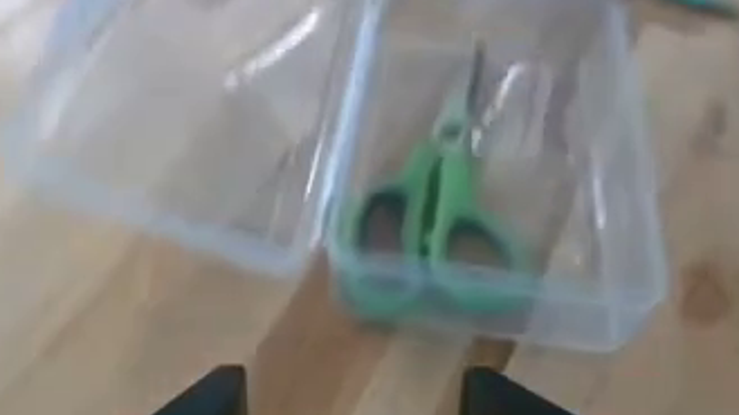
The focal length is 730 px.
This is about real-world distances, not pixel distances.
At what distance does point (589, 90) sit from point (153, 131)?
0.757 ft

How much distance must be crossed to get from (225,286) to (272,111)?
11.1cm

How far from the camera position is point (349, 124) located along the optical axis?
367mm

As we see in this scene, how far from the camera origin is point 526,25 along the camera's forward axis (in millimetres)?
446

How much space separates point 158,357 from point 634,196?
0.759 ft

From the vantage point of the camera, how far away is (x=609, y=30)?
0.452 metres

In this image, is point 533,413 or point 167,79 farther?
point 167,79

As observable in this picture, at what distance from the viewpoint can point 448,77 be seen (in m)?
0.402

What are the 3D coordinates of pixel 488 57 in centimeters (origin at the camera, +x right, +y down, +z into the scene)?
(6.4, -8.2, 41.9)

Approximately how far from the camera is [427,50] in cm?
41.8

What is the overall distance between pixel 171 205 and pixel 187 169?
2.3 centimetres

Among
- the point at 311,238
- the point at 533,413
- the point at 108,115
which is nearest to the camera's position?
the point at 533,413

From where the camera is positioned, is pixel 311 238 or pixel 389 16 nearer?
pixel 311 238

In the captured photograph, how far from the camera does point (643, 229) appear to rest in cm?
34.3

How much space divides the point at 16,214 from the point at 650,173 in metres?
0.296

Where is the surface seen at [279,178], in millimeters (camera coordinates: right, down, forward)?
(-42, -13, 337)

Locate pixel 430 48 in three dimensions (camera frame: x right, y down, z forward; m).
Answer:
(0.032, -0.087, 0.420)

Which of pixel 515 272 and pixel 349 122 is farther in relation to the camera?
pixel 349 122

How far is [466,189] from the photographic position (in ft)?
1.086

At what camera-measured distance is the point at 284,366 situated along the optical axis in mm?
270

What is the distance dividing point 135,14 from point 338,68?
120 mm

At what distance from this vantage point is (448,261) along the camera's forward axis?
30.8 cm

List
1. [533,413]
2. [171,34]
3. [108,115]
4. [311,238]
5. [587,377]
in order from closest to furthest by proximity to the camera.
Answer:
[533,413] → [587,377] → [311,238] → [108,115] → [171,34]
